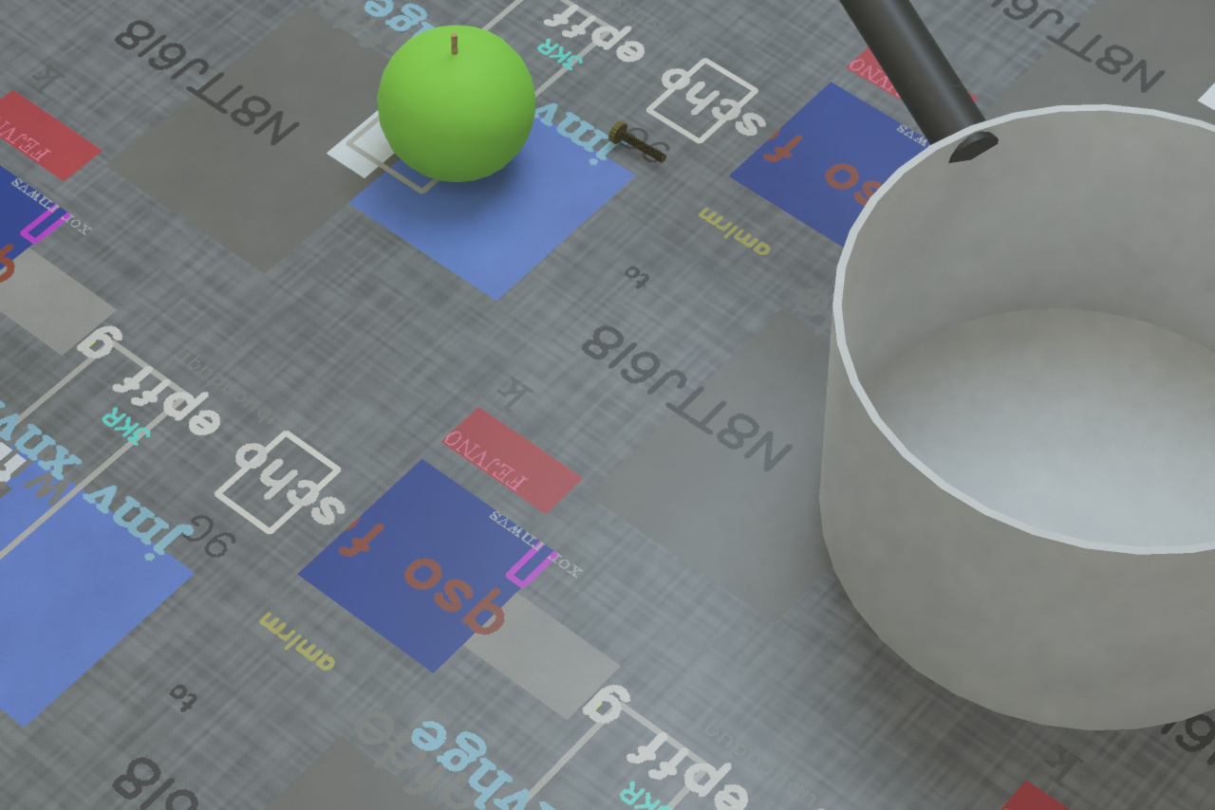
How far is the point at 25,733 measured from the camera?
1.106 metres

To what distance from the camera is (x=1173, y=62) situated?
1312 mm

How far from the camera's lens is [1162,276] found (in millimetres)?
1199

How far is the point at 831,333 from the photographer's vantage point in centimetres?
108.9

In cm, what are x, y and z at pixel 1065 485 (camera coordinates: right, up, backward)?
(17.2, -3.0, -117.3)

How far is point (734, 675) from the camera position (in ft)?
3.690

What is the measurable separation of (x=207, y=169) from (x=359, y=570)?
0.209 metres

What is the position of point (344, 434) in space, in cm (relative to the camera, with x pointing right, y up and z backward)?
(-10.0, -1.1, -118.8)

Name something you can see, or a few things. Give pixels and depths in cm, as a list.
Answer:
- bolt (622, 135): 127.5 cm

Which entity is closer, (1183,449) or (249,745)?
(249,745)

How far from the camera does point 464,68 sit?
4.021 ft

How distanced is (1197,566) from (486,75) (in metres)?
0.363

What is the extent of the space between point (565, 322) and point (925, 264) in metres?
0.146

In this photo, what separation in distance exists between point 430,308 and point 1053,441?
248mm

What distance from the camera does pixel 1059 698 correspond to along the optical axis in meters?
1.098

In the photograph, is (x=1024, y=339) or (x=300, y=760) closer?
(x=300, y=760)

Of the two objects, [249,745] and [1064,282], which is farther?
[1064,282]

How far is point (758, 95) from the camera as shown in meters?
1.298
